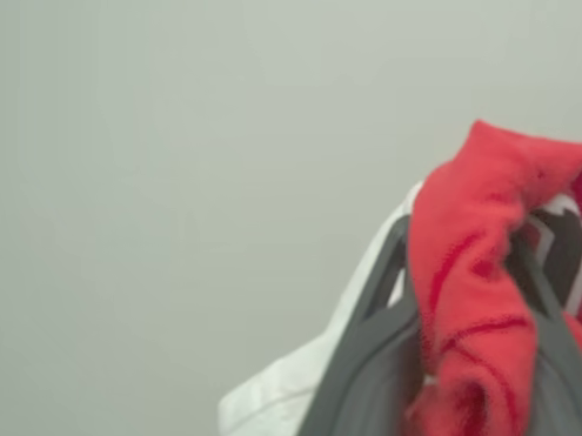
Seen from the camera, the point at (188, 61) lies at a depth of 21.9 inches.
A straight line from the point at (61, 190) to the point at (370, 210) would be 11.4 inches long.
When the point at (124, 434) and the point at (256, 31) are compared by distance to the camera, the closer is the point at (256, 31).
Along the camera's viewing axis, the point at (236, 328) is 23.2 inches out.
